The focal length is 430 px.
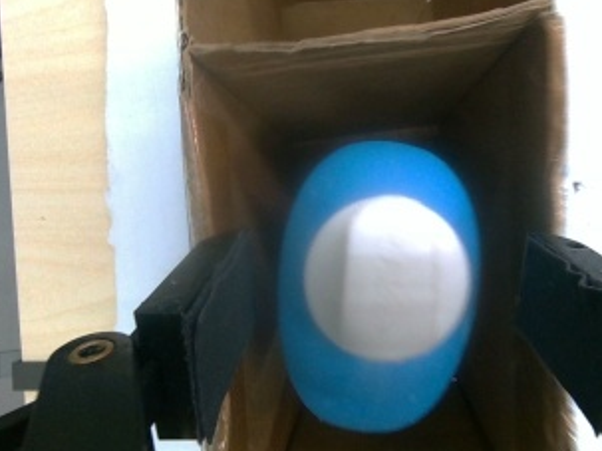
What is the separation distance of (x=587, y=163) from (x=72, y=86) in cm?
35.4

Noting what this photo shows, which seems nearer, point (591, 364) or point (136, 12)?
point (591, 364)

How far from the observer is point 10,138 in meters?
0.335

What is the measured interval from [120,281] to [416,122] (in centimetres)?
22.6

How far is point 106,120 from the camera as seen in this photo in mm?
316

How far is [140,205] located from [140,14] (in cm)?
13.2

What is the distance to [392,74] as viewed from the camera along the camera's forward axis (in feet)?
0.449

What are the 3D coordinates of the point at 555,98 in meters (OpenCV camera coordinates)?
(0.065, -0.032, 0.103)

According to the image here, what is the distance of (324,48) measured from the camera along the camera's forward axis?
0.112 meters

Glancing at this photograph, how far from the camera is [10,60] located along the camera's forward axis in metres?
0.336

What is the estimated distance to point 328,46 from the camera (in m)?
0.111

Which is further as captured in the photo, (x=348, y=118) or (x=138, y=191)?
(x=138, y=191)

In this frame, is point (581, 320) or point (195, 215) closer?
point (581, 320)

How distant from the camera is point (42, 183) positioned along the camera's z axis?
0.330 meters

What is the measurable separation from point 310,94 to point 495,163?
68 millimetres

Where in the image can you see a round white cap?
[386,279]

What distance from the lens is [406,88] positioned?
0.154 m

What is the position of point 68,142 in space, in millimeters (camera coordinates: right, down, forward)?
(-165, -60, 325)
